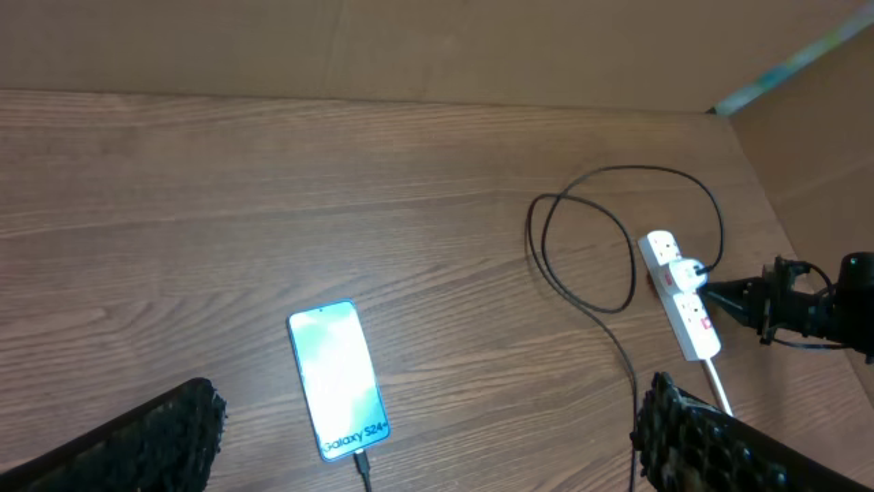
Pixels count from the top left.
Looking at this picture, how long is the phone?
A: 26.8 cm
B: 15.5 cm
B: 15.5 cm
